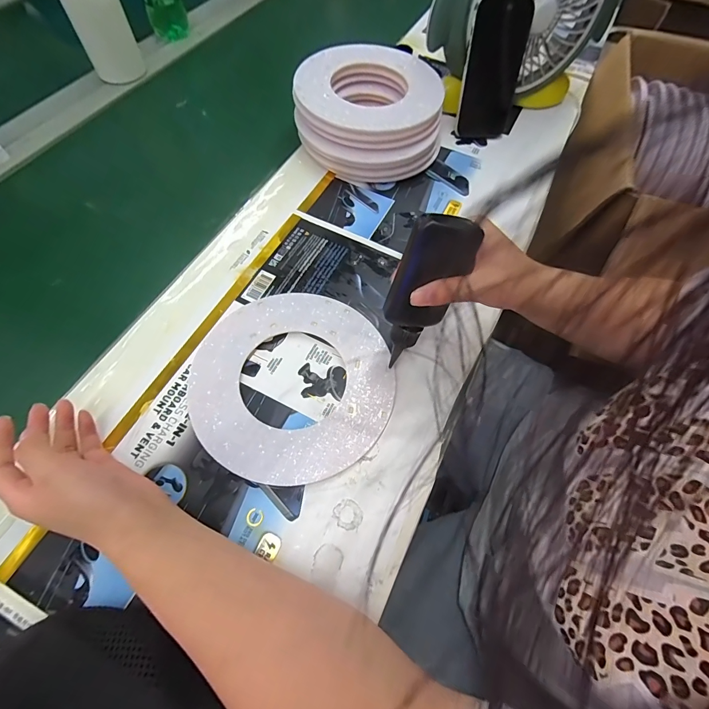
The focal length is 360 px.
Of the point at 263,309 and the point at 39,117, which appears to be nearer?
the point at 263,309

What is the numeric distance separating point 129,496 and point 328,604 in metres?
0.158

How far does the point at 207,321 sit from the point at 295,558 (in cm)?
24.5

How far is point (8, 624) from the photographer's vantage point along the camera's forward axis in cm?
26.2

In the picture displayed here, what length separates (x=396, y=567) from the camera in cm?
29.4

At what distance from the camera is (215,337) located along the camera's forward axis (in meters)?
0.368

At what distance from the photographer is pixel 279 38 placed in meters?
0.691

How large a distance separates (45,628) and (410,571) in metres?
0.371

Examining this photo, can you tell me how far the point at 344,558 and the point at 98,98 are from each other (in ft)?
2.419

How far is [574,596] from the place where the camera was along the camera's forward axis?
0.805 feet

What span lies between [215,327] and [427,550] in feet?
1.305

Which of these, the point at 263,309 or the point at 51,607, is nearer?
the point at 51,607

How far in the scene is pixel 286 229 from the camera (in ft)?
1.456

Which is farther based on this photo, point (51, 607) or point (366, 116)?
point (366, 116)

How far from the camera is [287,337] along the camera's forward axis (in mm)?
379

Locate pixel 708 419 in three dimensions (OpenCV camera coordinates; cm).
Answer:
(22.9, 4.2, 23.4)

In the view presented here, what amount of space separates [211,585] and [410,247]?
0.261m

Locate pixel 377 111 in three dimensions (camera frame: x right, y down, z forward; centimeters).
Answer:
(2.9, -30.1, 44.9)

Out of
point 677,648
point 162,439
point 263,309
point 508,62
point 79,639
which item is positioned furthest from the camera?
point 508,62

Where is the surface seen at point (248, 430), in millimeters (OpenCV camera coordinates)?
(-95, 68, 324)

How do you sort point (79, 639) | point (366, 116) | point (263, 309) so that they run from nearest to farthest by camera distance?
point (79, 639)
point (263, 309)
point (366, 116)

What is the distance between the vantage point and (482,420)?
54.4 centimetres

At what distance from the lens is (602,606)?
227 millimetres
